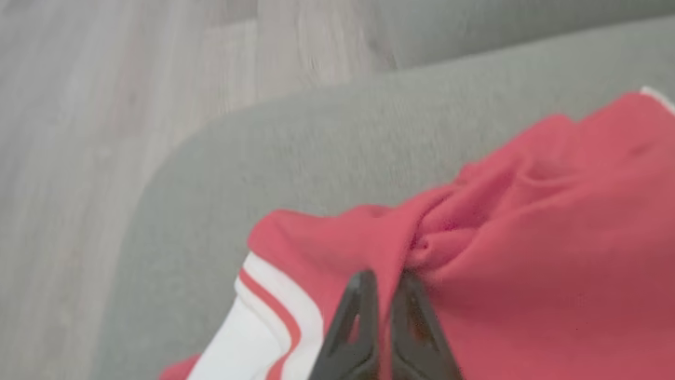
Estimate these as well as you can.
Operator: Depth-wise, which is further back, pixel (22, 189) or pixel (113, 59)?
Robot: pixel (113, 59)
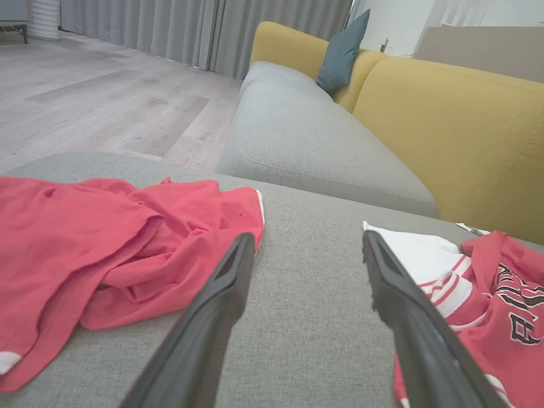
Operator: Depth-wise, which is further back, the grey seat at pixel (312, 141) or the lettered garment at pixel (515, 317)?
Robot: grey seat
